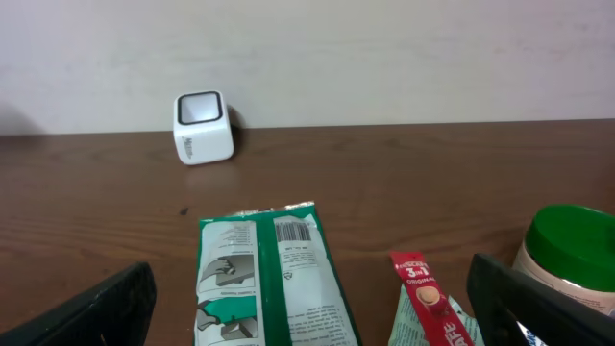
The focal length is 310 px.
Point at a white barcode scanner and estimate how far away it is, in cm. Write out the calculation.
Location: (202, 124)
Edge pixels: (173, 132), (229, 123)
Size in pixels = √((229 − 173)² + (132 − 123)²) = 57 px
True size ≈ 8.6 cm
Distance = focal length × true size / size in pixels = 310 × 8.6 / 57 = 46.8 cm
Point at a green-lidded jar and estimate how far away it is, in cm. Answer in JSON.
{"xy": [567, 251], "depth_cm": 20.8}
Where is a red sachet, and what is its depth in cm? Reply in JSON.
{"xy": [443, 326], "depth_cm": 21.9}
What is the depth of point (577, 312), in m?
0.061
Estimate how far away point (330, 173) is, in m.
0.467
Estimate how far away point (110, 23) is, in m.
0.544
